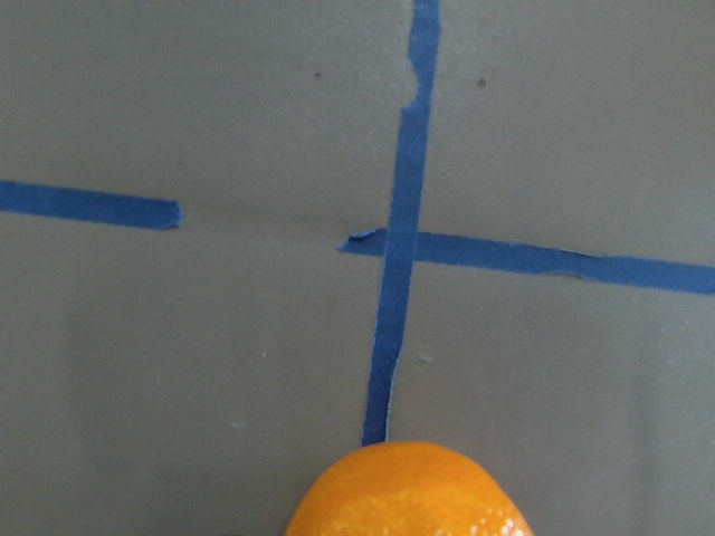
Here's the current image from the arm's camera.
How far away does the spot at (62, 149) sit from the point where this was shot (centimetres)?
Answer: That's 16.2cm.
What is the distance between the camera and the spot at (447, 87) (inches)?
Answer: Close to 6.7in.
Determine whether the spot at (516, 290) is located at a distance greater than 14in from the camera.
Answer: no
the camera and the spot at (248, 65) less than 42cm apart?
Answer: yes
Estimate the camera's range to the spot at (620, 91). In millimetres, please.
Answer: Roughly 175mm.
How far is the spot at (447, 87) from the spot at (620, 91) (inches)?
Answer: Best guess: 2.4in.
